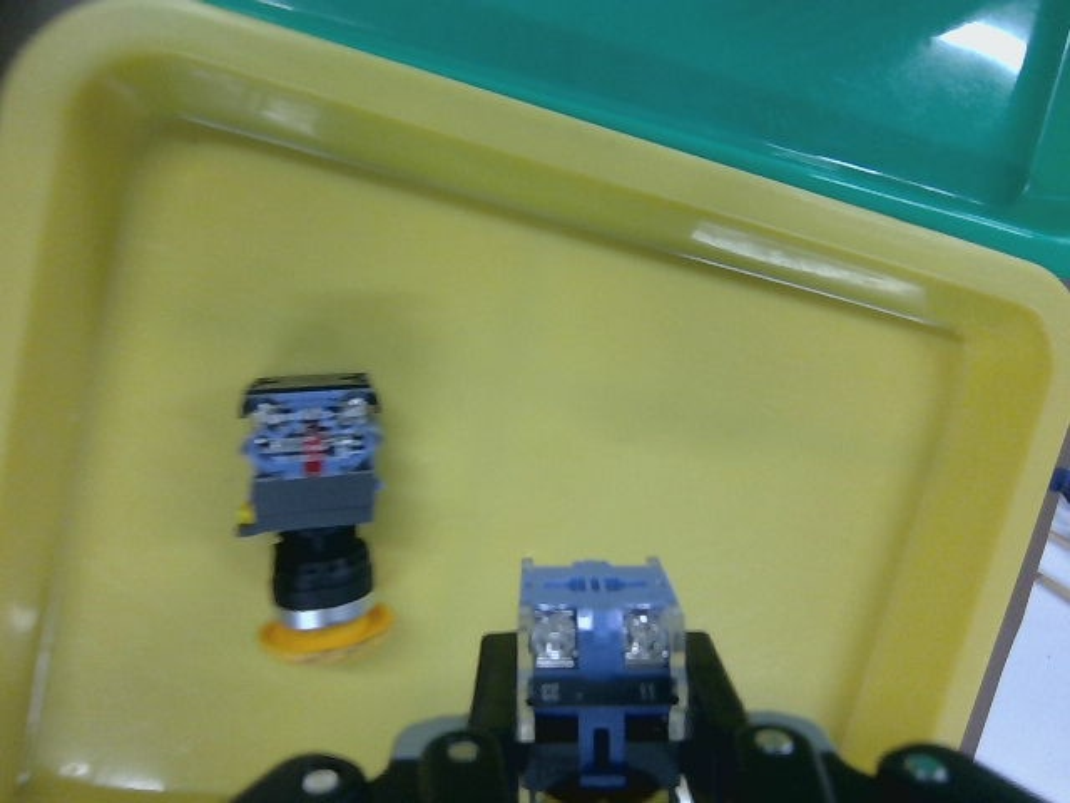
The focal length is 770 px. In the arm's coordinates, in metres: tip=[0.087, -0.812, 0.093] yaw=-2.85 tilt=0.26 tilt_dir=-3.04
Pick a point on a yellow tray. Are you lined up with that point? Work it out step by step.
Yellow tray: pixel (637, 350)
Going straight down, the gripper lands at: (597, 686)
Offset right in the image: about 0.042 m
Offset up in the image: about 0.063 m
Image right, in the arm's axes = (cos(yaw), sin(yaw)) = (cos(-2.85), sin(-2.85)) = (-0.958, -0.287)
Image up, in the arm's axes = (-sin(yaw), cos(yaw)) = (0.287, -0.958)
Move = offset right * image right + offset up * image up = 0.042 * (-0.958, -0.287) + 0.063 * (0.287, -0.958) = (-0.022, -0.072) m
Target = tip + move = (0.087, -0.812) + (-0.022, -0.072) = (0.065, -0.884) m
Distance to move = sqrt((-0.022)^2 + (-0.072)^2) = 0.075 m
Lined up (within 0.02 m)? 0.075 >= 0.02, so no
